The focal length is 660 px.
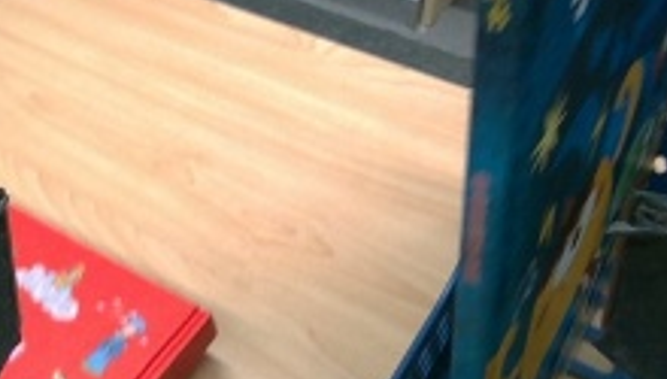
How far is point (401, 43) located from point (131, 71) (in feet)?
3.98

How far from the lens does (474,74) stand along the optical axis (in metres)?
0.11

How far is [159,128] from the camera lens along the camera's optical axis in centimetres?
43.4

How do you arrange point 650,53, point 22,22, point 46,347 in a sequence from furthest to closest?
point 22,22 → point 46,347 → point 650,53

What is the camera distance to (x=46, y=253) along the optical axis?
0.31 metres

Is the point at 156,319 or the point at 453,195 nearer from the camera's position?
the point at 156,319

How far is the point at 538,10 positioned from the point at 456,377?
9.5 centimetres

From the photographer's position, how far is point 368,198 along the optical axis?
402 millimetres

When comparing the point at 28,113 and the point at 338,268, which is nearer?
the point at 338,268

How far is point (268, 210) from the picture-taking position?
389 millimetres

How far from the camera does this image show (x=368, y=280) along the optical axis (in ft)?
1.18

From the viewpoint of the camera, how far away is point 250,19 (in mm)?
542

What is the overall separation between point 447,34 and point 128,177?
1373 millimetres

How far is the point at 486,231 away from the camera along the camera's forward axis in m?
0.13

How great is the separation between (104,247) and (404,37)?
1379 millimetres

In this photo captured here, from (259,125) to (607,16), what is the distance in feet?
1.02

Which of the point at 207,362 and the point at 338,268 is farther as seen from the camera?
the point at 338,268

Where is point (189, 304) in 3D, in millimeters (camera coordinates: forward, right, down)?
(294, -66, 52)

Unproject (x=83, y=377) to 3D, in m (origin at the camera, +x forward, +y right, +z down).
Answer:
(0.264, -0.104, 0.078)

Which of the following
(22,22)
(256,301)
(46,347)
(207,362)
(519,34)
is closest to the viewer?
(519,34)

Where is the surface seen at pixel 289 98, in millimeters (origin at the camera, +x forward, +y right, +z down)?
(469, -33, -65)

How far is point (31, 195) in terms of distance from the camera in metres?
0.38
